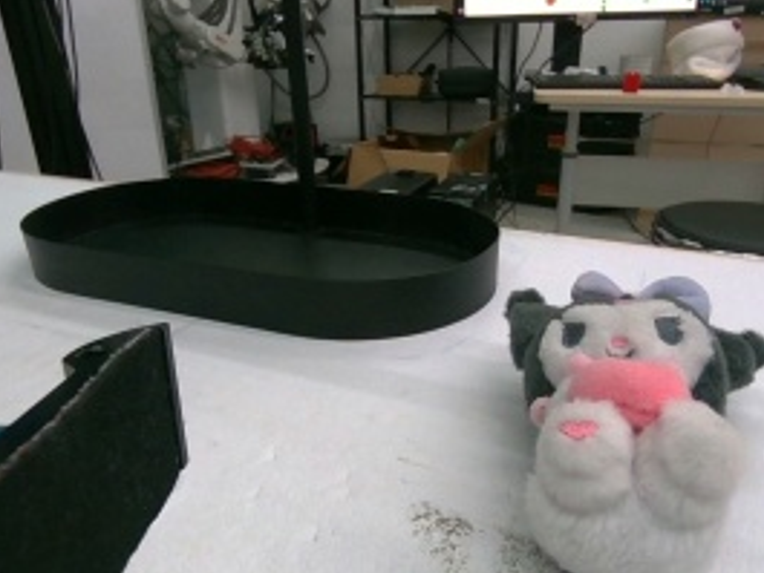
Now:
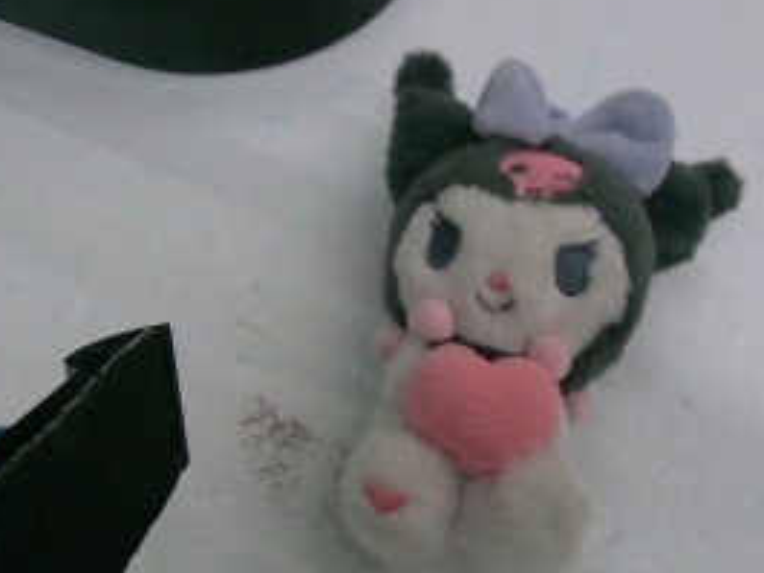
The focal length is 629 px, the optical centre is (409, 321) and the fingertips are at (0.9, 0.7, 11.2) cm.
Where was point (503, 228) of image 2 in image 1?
[614, 314]
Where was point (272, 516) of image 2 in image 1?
out of view
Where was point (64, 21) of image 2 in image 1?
[256, 313]
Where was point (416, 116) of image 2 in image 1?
[529, 311]
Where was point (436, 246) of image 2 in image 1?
[568, 336]
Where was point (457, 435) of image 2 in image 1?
[622, 388]
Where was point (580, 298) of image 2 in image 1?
[680, 344]
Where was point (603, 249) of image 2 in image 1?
[686, 318]
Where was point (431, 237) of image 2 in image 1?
[562, 333]
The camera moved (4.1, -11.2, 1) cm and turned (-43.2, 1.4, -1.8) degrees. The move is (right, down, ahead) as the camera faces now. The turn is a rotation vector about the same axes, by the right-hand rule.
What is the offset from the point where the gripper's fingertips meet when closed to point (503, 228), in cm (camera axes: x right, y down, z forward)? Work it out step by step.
Match in image 1: (614, 314)
Lens distortion: small
Corrected for the turn = (614, 314) rotated by (43.2, -1.4, 1.8) degrees = (680, -269)
Parallax in y = -269 - 228 = -497 px
Pixels from centre = -269 - 321 = -590 px
Depth = (focal length * move down - pixels from centre * move ahead) / parallax = (629 * (-11.2) - (-590) * 1) / (-497) = (-7044.8 - (-590)) / (-497) = -6454.8 / (-497) = 13.0 cm
Right of the camera = (x - centre x) * depth / focal length = (503 - 409) * 13.0 / 629 = 1.9 cm
Down from the camera = (y - centre y) * depth / focal length = (228 - 321) * 13.0 / 629 = -1.9 cm
Offset = (right, down, depth) - fingertips = (1.9, -1.9, 13.0) - (0.9, 0.7, 11.2) = (1.0, -2.6, 1.8) cm
Between the fingers? no
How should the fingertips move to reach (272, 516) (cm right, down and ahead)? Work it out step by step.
Match in image 1: out of view, so can't triangulate
Depth ~ 15.8 cm
Right of the camera = (x - centre x) * depth / focal length = (272 - 409) * 15.8 / 629 = -3.4 cm
Down from the camera = (y - centre y) * depth / focal length = (516 - 321) * 15.8 / 629 = 4.9 cm
Offset = (right, down, depth) - fingertips = (-3.4, 4.9, 15.8) - (0.9, 0.7, 11.2) = (-4.3, 4.2, 4.6) cm
Between the fingers? no
